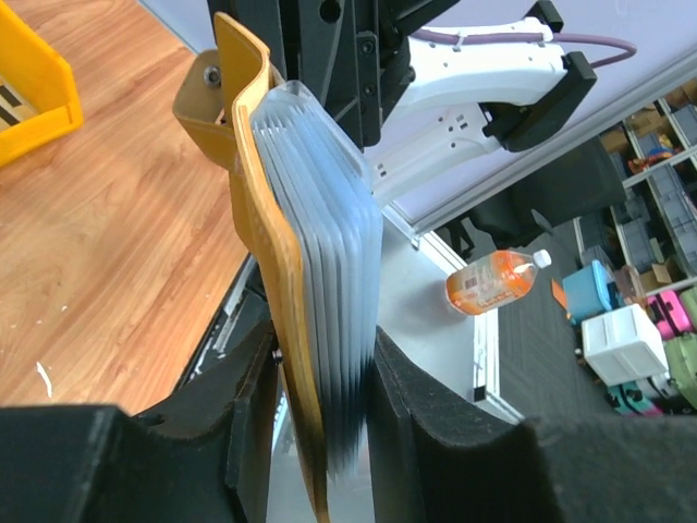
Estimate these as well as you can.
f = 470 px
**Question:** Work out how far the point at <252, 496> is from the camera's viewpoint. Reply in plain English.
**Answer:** From where the picture was taken, the point at <252, 496> is about 0.08 m away.

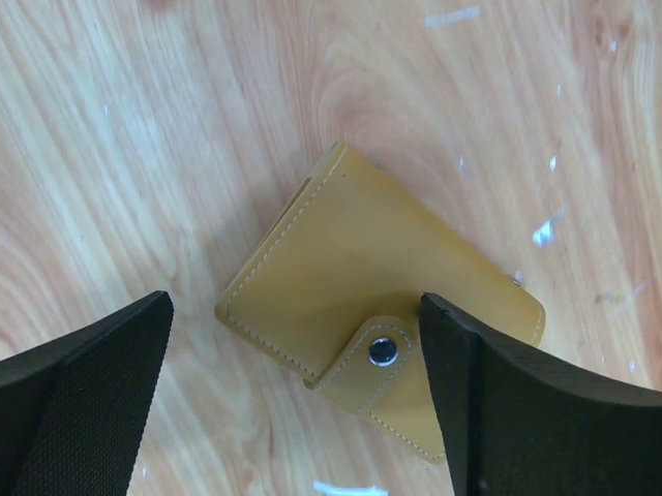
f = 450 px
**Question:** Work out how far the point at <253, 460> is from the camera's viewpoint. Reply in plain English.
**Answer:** From where the picture was taken, the point at <253, 460> is about 0.18 m away.

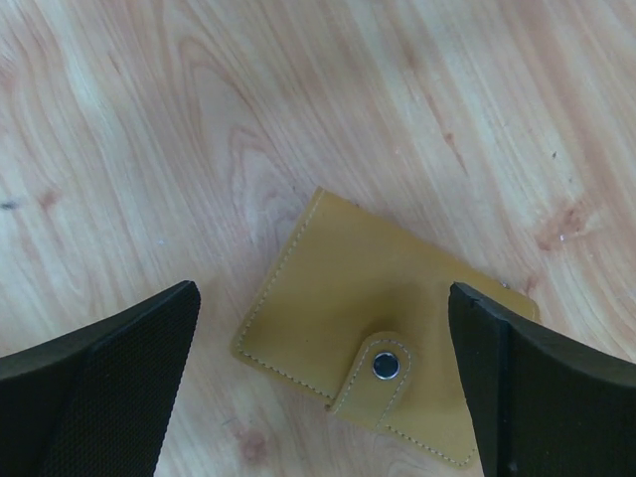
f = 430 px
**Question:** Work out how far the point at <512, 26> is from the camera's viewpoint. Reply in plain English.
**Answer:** From where the picture was taken, the point at <512, 26> is about 0.19 m away.

